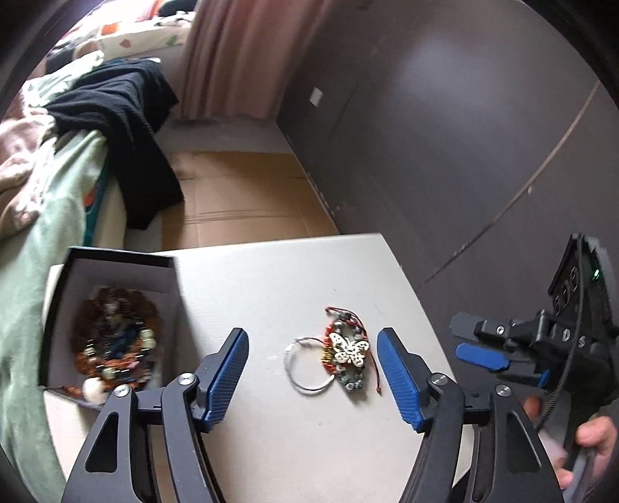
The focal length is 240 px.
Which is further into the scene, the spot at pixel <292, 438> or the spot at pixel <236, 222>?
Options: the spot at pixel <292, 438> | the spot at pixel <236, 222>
the spot at pixel <236, 222>
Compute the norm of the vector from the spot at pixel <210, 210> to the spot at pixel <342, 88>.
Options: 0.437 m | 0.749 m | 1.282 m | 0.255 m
0.749 m
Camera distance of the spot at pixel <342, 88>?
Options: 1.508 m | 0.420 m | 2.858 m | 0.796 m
0.796 m
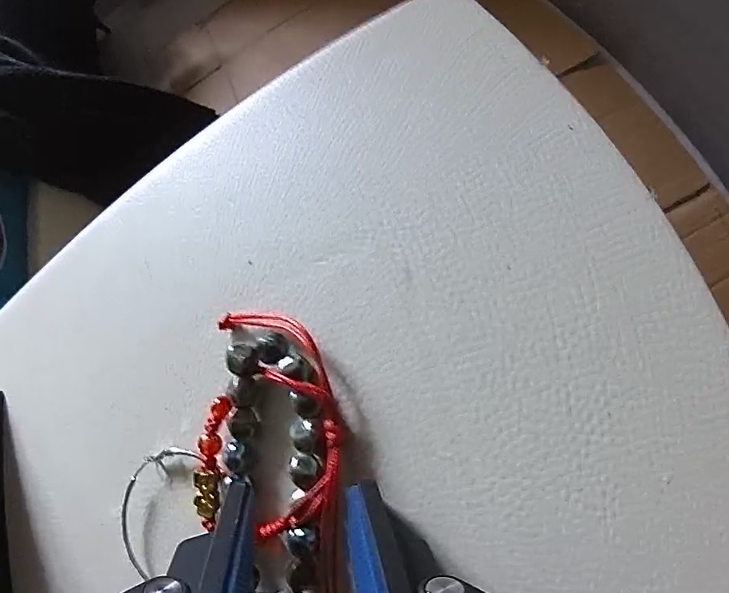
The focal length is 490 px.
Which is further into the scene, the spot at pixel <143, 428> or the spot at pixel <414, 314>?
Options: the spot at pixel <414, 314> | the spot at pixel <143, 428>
the spot at pixel <143, 428>
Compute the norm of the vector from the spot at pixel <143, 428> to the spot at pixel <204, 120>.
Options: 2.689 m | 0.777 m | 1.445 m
0.777 m
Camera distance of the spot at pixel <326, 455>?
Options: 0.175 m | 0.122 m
0.122 m
